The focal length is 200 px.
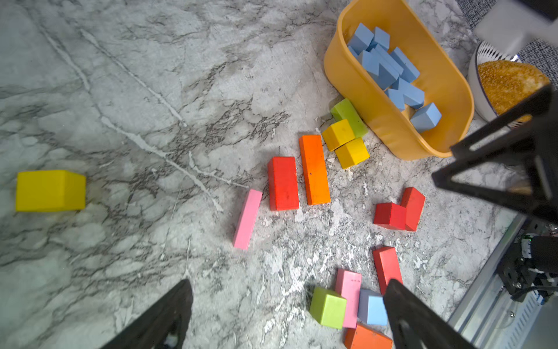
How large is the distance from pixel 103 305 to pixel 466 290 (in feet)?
1.61

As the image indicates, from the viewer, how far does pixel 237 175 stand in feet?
0.78

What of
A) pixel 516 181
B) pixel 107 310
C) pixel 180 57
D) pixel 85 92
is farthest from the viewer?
pixel 516 181

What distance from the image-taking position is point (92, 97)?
20.2 cm

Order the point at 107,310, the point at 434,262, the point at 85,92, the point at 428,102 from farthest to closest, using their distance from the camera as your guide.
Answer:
the point at 428,102 → the point at 434,262 → the point at 85,92 → the point at 107,310

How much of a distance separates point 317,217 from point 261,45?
23.7 centimetres

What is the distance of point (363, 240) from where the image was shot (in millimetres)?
275

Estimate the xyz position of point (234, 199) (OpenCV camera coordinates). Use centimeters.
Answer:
(-5.9, 2.5, 23.0)

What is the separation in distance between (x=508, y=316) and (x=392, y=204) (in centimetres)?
32.0

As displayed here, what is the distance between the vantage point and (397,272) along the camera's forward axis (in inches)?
10.49

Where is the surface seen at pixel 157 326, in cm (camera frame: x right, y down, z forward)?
(-4.9, 5.4, 7.5)

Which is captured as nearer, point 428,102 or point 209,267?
point 209,267

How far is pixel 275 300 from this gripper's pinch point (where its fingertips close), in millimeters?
155

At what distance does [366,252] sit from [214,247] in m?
0.20

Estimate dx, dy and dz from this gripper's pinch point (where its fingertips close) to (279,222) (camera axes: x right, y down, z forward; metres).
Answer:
(-0.007, 0.002, 0.147)

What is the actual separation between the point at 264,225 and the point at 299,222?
0.04m

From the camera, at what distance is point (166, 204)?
0.680 ft

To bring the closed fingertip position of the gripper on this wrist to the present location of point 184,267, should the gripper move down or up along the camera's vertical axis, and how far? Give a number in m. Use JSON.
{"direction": "down", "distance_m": 0.038}

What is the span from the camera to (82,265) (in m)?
0.18

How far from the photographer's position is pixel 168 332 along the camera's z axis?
84 mm

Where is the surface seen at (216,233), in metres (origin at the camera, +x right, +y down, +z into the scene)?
(-0.076, 0.059, 0.218)

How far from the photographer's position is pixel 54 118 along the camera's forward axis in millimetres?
189

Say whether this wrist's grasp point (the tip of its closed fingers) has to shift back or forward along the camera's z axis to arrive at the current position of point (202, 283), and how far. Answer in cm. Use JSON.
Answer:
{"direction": "forward", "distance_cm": 11.0}

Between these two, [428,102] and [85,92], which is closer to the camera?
[85,92]

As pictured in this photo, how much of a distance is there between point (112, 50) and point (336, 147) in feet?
0.93

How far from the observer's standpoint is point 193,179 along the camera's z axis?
220mm
